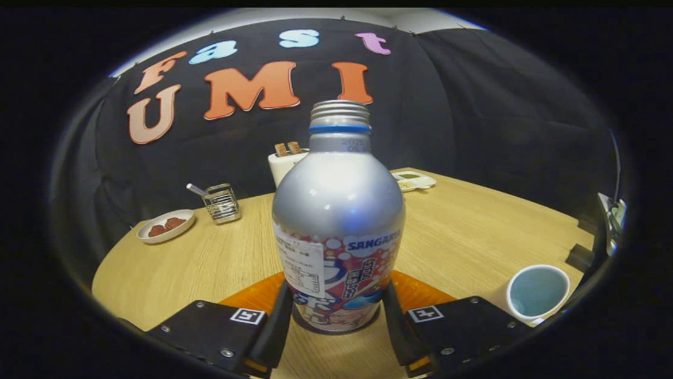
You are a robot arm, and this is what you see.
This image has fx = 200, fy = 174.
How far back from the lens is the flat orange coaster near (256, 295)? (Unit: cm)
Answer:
approx. 9.3 centimetres
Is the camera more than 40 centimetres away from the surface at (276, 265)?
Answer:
nope
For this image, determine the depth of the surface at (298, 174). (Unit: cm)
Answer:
approx. 8.6 centimetres
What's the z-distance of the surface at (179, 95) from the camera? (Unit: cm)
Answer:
approx. 44.9 centimetres
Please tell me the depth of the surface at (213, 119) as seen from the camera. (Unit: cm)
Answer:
approx. 52.9 centimetres
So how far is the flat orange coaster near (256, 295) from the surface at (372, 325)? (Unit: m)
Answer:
approx. 0.113 metres
